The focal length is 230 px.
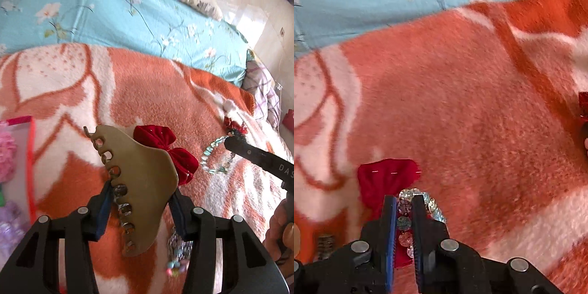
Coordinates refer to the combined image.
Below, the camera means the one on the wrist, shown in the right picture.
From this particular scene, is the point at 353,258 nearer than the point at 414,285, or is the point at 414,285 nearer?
the point at 353,258

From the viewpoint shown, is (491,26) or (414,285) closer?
(414,285)

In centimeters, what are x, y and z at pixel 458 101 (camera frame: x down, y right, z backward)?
(-5.4, 2.2, -26.9)

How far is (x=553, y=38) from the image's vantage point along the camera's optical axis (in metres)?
0.282

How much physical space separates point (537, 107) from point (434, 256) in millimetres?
202

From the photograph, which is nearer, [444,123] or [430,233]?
[430,233]

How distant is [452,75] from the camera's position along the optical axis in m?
0.298

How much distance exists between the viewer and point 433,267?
0.236ft

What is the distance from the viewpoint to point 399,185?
227mm

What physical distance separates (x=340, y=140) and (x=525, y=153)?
9.94 inches

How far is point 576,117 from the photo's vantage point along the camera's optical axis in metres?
0.207

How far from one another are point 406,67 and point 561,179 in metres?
0.271

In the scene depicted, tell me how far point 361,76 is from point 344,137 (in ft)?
0.357

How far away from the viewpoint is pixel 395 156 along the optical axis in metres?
0.266

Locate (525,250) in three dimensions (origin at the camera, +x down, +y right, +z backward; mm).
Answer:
(78, 68, -157)

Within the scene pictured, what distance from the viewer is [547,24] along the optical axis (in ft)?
1.009

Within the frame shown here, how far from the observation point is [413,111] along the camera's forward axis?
0.287 meters
